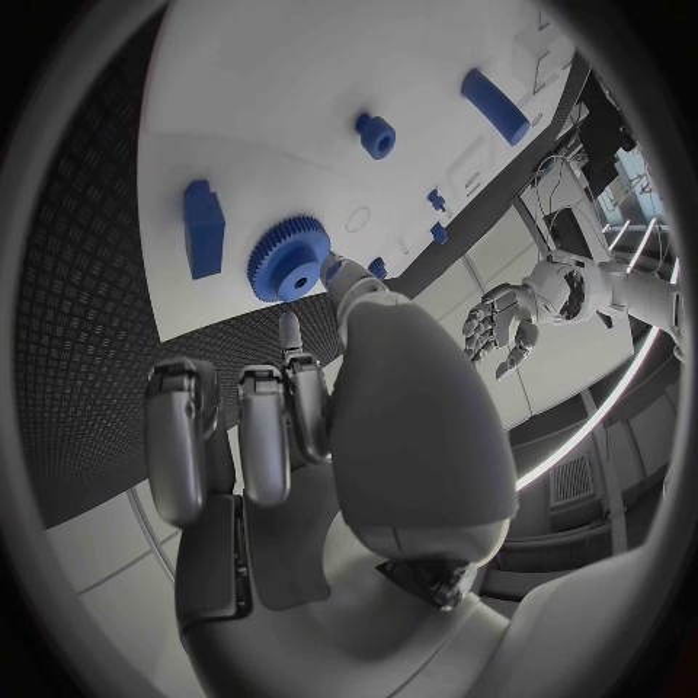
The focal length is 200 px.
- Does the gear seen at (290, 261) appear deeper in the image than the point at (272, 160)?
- Yes
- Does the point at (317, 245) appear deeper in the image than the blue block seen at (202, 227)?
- Yes
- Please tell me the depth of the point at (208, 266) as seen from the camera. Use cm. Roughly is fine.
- I'd say 7 cm.
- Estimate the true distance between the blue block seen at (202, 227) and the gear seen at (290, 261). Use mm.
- Somewhere around 67 mm.
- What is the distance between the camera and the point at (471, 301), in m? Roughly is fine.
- 1.20 m.
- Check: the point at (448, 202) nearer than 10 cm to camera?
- No
